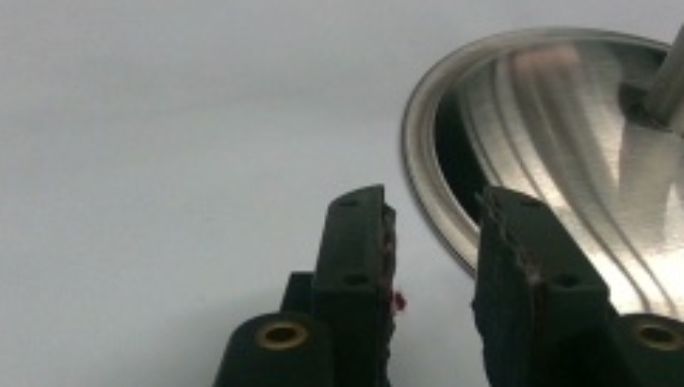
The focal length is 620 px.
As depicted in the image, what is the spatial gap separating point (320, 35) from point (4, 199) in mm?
115

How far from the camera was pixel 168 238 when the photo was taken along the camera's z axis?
153 millimetres

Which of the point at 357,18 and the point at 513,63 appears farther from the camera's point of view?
the point at 357,18

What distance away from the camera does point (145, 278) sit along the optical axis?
14.4 centimetres

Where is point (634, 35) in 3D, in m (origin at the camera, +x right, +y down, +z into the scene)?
(0.110, -0.060, 0.227)

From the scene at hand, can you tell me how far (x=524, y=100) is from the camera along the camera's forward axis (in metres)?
0.20

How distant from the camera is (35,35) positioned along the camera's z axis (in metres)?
0.21

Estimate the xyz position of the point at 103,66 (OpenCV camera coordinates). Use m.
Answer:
(-0.076, -0.040, 0.201)

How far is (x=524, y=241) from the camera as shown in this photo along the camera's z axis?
0.269ft

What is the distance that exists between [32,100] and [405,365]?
0.14 m

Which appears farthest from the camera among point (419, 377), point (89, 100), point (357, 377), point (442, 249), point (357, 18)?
point (357, 18)

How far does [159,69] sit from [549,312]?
0.16 metres

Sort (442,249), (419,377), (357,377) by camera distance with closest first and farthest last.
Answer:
(357,377) → (419,377) → (442,249)

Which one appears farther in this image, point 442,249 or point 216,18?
point 216,18

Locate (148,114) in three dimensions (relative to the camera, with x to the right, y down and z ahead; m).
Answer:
(-0.057, -0.023, 0.186)

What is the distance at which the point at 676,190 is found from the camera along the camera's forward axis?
0.17m

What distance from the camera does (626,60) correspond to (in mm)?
215

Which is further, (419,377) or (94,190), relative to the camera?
(94,190)

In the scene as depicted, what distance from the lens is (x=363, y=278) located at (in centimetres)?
7.5

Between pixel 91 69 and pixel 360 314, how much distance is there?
0.16 m

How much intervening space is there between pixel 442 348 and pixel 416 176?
0.05 meters

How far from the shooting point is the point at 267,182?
16.8cm

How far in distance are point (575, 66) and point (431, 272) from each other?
0.11m
